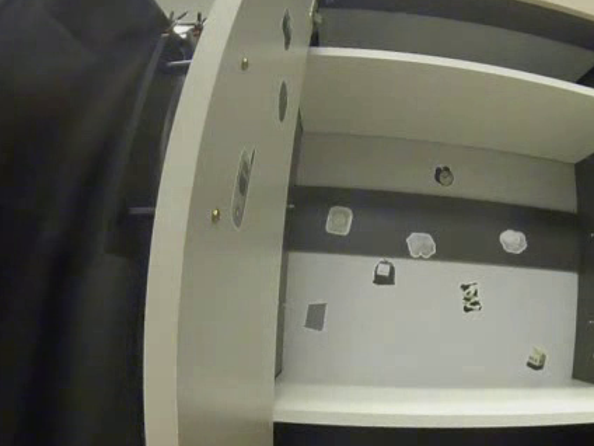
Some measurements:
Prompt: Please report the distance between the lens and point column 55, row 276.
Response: 75.5 cm

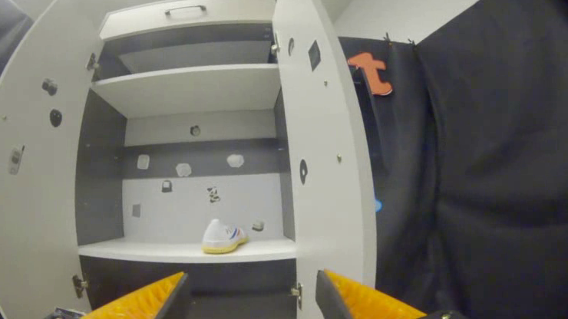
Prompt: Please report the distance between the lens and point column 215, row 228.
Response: 42.3 cm

